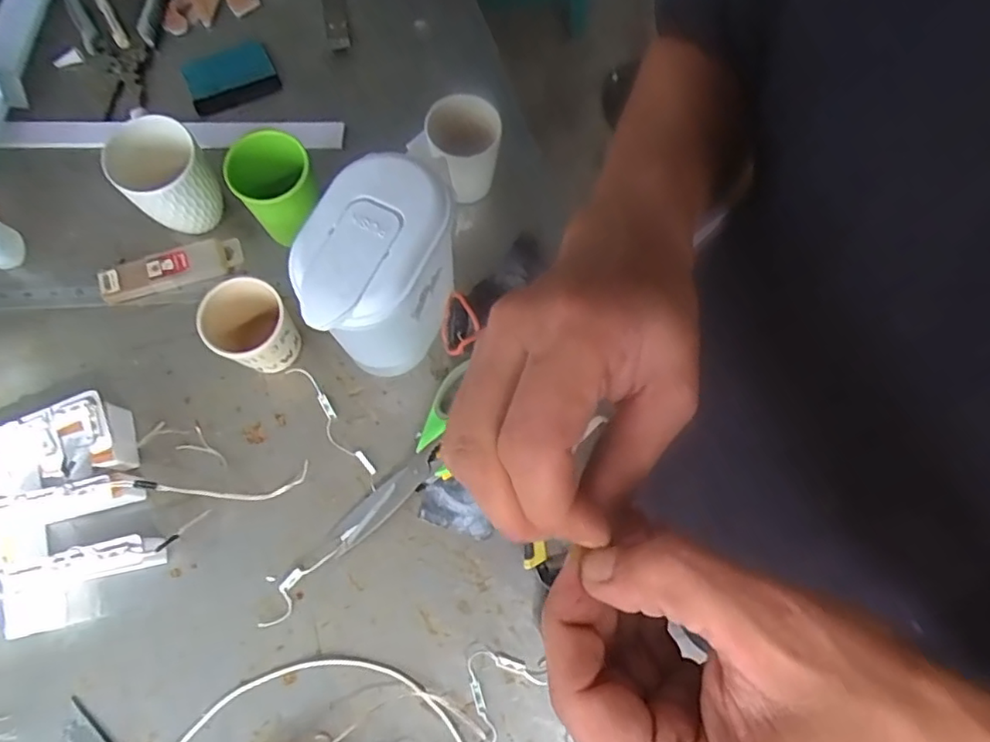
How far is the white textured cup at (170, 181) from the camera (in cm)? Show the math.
Edges: (117, 128), (219, 223)
Physical size ~ 13.1 cm
Size in the image = sqrt((219 - 117)**2 + (223 - 128)**2) = 139 px
Focal length ~ 600 px
Depth = focal length * physical size / size in the image = 600 * 13.1 / 139 = 56.5 cm
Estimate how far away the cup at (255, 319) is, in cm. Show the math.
Edges: (195, 326), (296, 326)
Physical size ~ 9.5 cm
Size in the image = 296 - 195 = 101 px
Depth = focal length * physical size / size in the image = 600 * 9.5 / 101 = 56.4 cm
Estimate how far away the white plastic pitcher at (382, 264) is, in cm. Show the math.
Edges: (373, 153), (373, 375)
Physical size ~ 19.1 cm
Size in the image = 375 - 153 = 222 px
Depth = focal length * physical size / size in the image = 600 * 19.1 / 222 = 51.6 cm
